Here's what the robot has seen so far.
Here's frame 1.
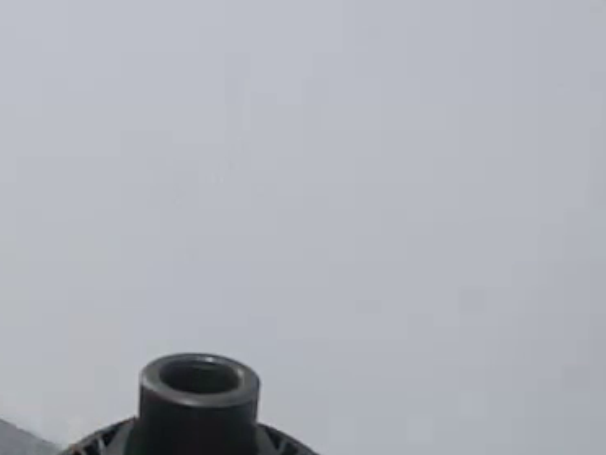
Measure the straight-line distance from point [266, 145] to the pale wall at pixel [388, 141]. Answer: 7.0 cm or so.
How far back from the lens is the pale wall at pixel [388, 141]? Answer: 43.4 cm.
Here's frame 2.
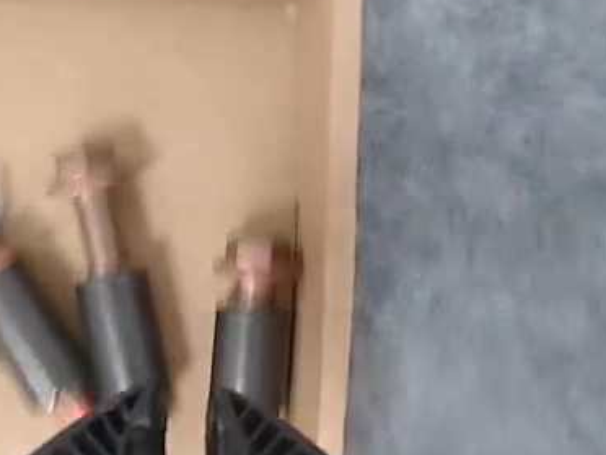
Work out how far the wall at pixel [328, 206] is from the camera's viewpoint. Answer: 16.9 cm or so.
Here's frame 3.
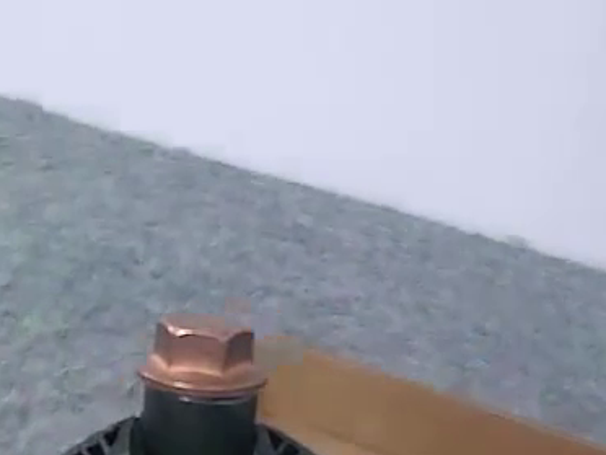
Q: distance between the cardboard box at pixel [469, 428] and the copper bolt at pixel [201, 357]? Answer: I'd say 18.2 cm.
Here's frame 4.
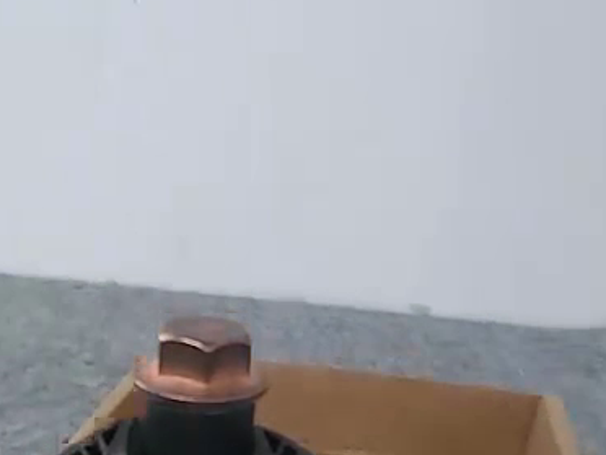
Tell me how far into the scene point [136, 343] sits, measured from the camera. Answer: Close to 37.4 cm.
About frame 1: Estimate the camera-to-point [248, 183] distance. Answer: 44.4 cm.
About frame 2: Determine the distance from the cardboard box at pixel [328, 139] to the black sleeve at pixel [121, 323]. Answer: Estimated: 6.6 cm.
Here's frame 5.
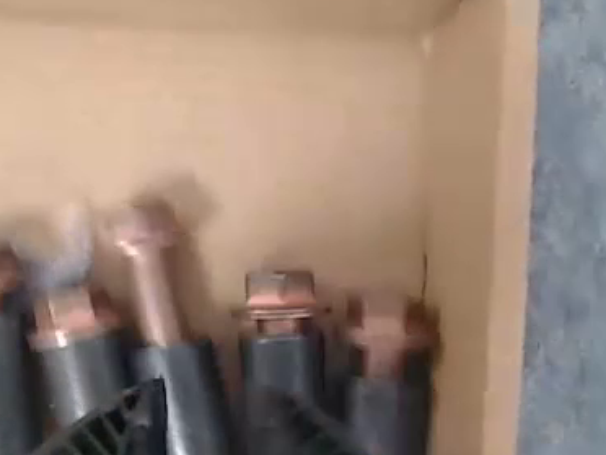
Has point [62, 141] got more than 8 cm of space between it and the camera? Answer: yep
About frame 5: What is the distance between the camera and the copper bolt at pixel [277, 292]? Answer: 16.3 cm from the camera.
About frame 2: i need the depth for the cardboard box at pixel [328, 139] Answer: Approximately 16.9 cm.
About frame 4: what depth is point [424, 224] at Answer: 41.3 cm.
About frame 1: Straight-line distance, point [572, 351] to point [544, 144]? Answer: Roughly 11.7 cm in a straight line.
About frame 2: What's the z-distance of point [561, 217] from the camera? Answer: 21.6 cm.
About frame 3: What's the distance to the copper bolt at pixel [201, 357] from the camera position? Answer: Its depth is about 11.0 cm.
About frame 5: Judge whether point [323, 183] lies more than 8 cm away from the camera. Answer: yep
